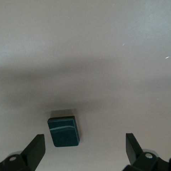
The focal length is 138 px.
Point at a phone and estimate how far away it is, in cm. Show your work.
Location: (63, 131)
Endpoints: (51, 134), (77, 129)
Size in the image = sqrt((77 - 51)^2 + (134 - 129)^2) = 26 px
Actual size: about 7.3 cm
Depth = focal length * actual size / size in the image = 138 * 7.3 / 26 = 38.7 cm
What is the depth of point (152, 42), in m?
0.294
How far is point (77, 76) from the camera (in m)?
0.332
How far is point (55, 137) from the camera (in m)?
0.369
